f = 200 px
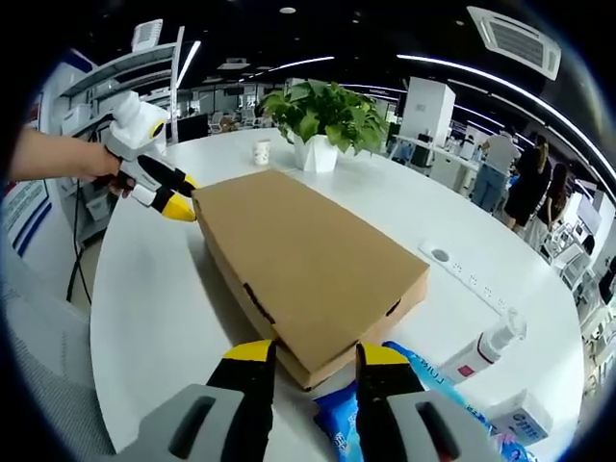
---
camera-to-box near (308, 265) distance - 6.0 inches
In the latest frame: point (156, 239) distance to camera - 11.6 inches
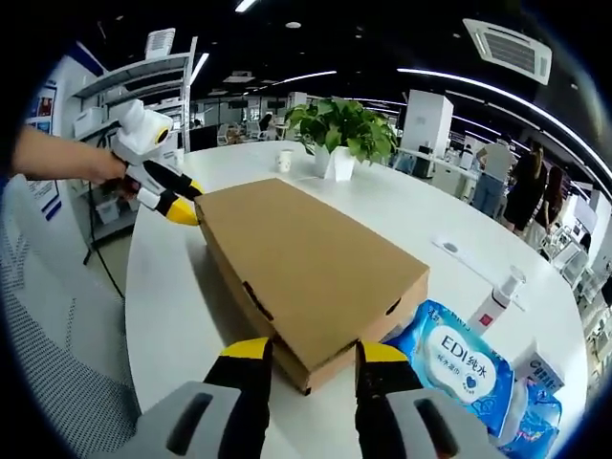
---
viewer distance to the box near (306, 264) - 6.1 inches
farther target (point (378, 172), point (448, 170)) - point (448, 170)
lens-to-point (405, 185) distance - 30.6 inches
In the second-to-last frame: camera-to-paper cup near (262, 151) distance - 24.2 inches
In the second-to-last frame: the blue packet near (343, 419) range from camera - 4.3 inches
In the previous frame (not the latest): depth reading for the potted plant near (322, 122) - 18.4 inches
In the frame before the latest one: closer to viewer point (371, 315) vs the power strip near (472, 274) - point (371, 315)
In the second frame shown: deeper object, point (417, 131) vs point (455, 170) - point (417, 131)
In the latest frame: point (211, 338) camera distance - 7.3 inches
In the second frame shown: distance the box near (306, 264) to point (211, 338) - 5.6 inches
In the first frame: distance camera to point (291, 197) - 9.3 inches
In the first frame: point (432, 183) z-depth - 30.0 inches
